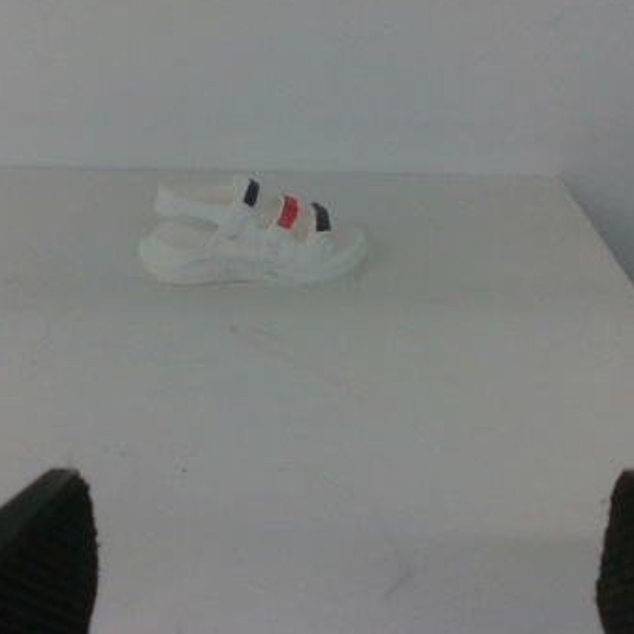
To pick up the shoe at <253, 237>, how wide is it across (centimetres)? 6 cm
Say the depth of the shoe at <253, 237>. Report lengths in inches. 19 in
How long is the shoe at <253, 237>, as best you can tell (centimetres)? 13 cm
